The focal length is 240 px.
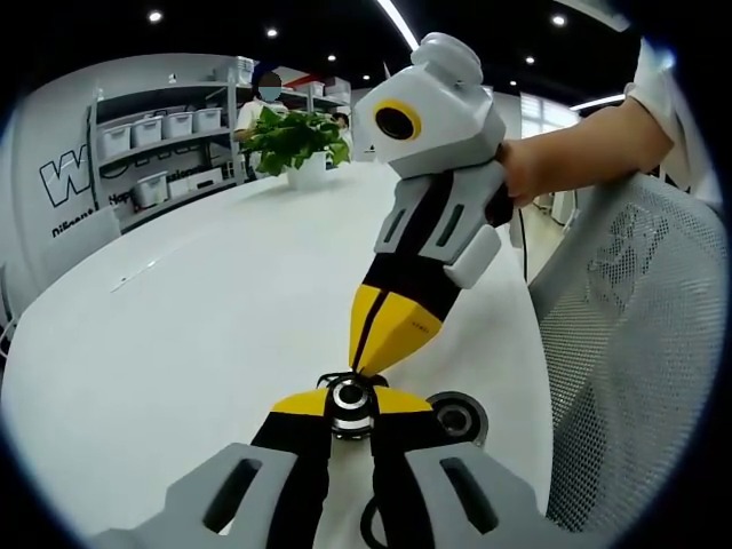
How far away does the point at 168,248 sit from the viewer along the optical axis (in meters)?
0.382

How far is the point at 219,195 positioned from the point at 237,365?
40.35 inches

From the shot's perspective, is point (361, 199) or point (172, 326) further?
point (361, 199)

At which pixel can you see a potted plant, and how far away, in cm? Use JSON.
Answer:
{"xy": [292, 142], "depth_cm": 65.8}

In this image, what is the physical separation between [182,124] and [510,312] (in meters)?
2.411

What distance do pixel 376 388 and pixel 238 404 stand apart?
0.309 feet

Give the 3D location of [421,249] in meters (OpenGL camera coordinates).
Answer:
(0.031, 0.015, -0.121)

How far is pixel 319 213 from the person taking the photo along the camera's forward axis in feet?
1.613

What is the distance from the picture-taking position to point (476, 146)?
0.323 ft

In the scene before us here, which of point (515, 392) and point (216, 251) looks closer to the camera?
point (515, 392)

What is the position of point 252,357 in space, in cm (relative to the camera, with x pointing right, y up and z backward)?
(-8.3, -6.0, -16.6)

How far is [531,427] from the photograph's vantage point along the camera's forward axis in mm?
103

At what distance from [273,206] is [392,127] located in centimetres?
53.5

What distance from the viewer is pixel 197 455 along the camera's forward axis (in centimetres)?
9.1

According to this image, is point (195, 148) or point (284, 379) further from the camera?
point (195, 148)

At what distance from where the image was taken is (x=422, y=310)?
113 mm

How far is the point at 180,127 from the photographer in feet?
4.300

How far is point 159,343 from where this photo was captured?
16.8 centimetres
